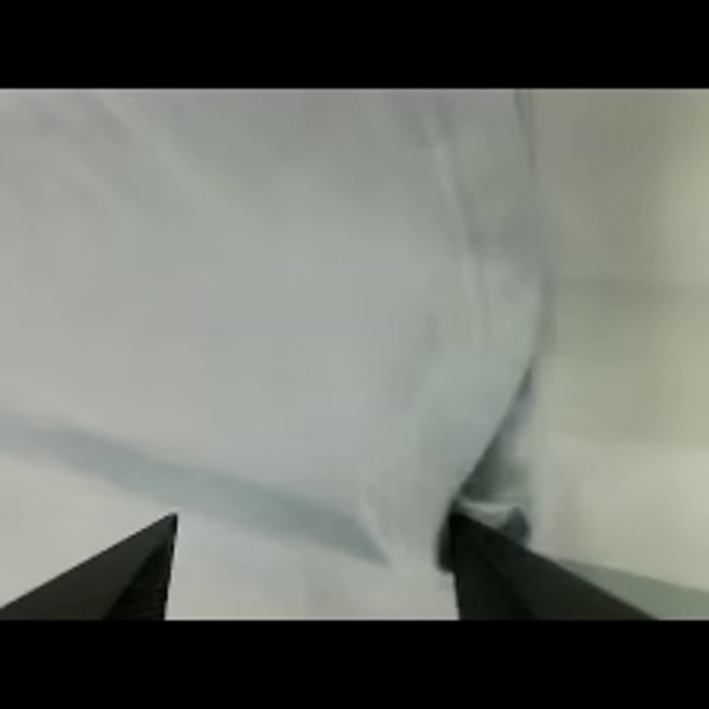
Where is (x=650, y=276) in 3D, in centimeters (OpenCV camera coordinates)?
(7.3, -2.5, 15.6)

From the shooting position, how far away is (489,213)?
0.551 ft

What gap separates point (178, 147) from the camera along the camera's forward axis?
0.208m

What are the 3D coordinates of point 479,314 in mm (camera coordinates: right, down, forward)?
(43, -20, 182)

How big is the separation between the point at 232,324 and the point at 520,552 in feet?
0.374

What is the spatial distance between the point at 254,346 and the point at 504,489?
88 mm

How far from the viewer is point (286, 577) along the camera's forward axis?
0.931 ft

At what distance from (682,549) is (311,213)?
129 millimetres

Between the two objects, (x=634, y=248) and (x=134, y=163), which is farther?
(x=134, y=163)

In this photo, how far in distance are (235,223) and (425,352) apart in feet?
0.219

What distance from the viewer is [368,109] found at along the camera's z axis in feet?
0.560

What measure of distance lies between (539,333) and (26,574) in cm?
34.1

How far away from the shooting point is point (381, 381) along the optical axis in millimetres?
210

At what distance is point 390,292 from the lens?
19.3 cm

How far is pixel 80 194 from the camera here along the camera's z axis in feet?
0.787

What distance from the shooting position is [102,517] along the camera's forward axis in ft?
1.116

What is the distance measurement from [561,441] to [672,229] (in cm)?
6.1

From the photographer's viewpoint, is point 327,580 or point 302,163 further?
point 327,580

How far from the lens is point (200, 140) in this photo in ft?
0.664

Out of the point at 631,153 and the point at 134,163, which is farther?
the point at 134,163

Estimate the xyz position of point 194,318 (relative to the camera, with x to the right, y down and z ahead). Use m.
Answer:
(-0.037, -0.025, 0.240)
